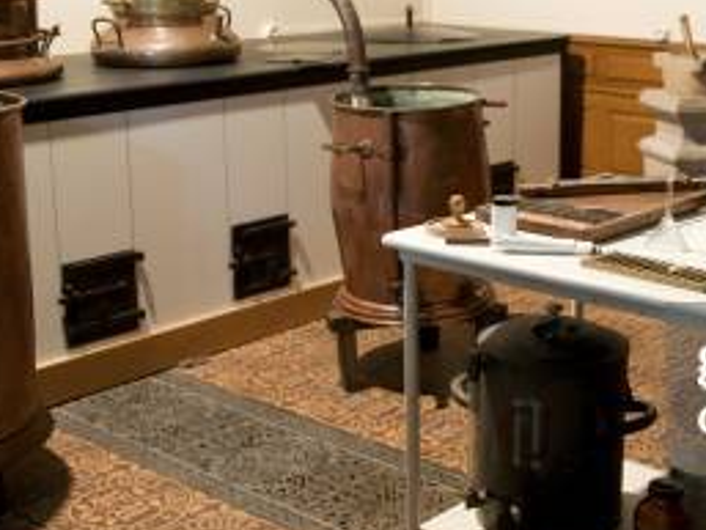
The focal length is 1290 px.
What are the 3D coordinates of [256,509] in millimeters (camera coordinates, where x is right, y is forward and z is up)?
(-229, 3241, -595)

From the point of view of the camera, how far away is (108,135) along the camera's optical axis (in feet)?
12.6

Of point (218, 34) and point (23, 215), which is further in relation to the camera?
point (218, 34)

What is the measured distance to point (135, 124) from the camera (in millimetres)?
3907

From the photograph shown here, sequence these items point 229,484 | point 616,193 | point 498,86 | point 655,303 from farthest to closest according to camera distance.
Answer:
point 498,86, point 229,484, point 616,193, point 655,303

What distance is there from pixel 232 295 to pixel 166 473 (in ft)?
3.23

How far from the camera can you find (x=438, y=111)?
375 cm

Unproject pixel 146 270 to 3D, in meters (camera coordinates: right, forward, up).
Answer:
(-0.62, 4.06, -0.01)

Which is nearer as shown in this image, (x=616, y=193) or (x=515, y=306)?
(x=616, y=193)

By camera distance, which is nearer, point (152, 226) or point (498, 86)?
point (152, 226)

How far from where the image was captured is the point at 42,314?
3.81 m

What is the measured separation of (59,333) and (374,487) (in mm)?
1120

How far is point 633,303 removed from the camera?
85.2 inches

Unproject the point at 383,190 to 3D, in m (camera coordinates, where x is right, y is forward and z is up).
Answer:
(0.09, 3.78, 0.22)

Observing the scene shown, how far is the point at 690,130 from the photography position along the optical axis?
449 cm

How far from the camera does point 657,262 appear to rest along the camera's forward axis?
229 centimetres

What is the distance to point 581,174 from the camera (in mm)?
5467

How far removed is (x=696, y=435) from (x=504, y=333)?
1.35 metres

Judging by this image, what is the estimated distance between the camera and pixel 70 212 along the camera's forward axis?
381 centimetres

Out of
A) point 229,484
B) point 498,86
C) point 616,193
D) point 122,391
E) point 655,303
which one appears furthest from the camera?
point 498,86

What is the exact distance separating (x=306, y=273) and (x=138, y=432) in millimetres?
1034

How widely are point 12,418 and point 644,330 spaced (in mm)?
2210

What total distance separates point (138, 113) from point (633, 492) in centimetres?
195
